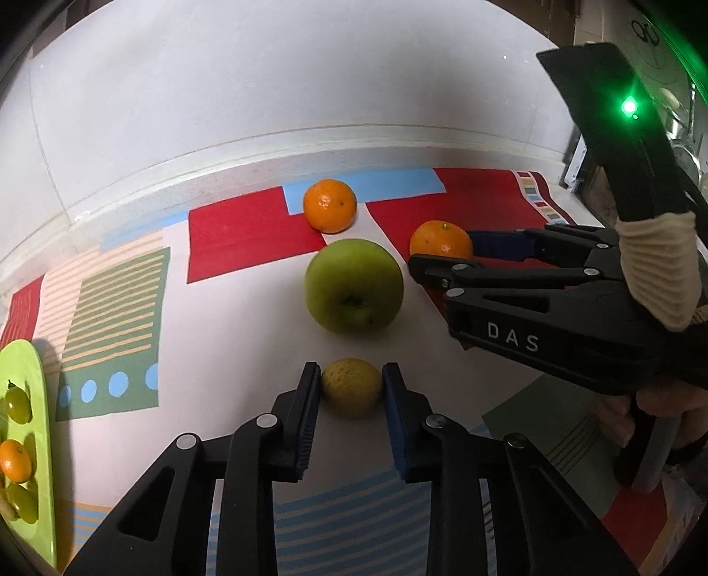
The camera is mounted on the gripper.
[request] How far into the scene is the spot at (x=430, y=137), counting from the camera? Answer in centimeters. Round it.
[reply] Around 25 centimeters
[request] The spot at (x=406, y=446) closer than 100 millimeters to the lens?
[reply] Yep
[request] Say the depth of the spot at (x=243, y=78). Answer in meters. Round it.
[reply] Around 0.15 meters
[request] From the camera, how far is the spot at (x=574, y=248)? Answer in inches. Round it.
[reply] Around 4 inches
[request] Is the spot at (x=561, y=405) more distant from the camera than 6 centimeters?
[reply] Yep
